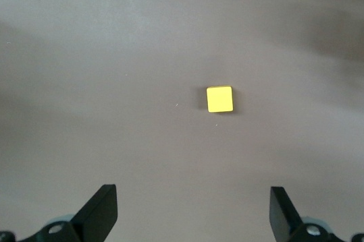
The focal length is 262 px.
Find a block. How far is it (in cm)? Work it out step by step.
Location: (219, 99)
Endpoints: (219, 85), (221, 112)
Apparent span = sqrt((221 - 219)**2 + (112 - 85)**2) = 27 px
True span ~ 5.5 cm
Distance = focal length * true span / apparent span = 262 * 5.5 / 27 = 53.4 cm
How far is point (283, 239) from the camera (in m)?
0.121
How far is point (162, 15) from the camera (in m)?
0.560
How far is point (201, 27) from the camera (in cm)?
55.9
